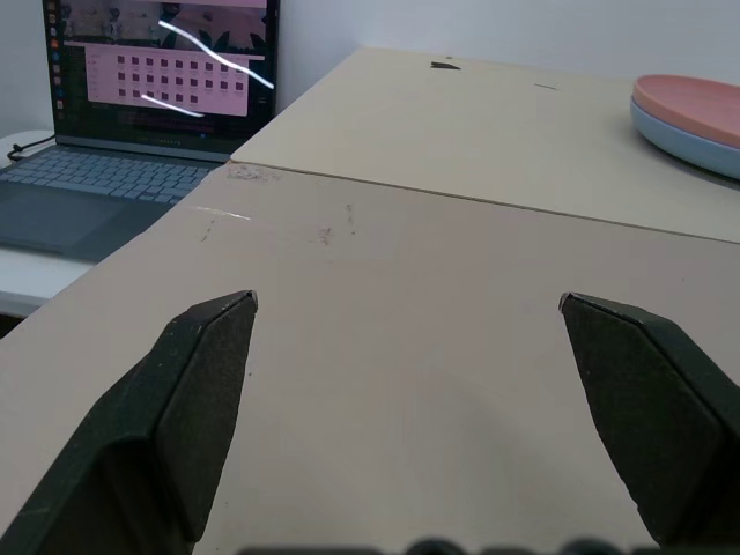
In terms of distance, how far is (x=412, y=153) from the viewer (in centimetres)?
31.9

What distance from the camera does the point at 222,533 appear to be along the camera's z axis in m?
0.10

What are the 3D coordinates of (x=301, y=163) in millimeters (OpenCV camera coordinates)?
(-44, -73, 292)

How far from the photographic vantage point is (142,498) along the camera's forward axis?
0.198 ft

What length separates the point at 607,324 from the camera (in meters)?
0.08

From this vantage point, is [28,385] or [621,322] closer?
[621,322]

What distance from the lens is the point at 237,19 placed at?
0.58 m

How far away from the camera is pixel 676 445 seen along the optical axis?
0.215 ft

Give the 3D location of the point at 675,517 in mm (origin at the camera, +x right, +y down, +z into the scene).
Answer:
(45, 36, 66)

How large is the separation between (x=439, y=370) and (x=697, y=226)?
0.683 ft

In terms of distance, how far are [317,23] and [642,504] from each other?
26.01 inches

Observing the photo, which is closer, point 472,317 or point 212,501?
point 212,501

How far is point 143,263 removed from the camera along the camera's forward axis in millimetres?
193

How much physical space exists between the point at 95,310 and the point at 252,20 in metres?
0.54

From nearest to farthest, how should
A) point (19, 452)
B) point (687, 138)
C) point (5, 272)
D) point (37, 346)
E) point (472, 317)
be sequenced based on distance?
point (19, 452) < point (37, 346) < point (472, 317) < point (687, 138) < point (5, 272)

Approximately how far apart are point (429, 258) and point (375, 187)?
2.93 inches

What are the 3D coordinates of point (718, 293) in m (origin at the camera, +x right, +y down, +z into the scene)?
(0.162, 0.007, 0.211)

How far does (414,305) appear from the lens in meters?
0.19

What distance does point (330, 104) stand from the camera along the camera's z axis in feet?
1.31

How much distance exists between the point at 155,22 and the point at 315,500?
673 mm

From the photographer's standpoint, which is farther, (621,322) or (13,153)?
(13,153)

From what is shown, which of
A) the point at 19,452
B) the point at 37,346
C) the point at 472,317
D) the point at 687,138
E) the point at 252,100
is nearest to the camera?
the point at 19,452

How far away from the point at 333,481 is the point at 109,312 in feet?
0.35
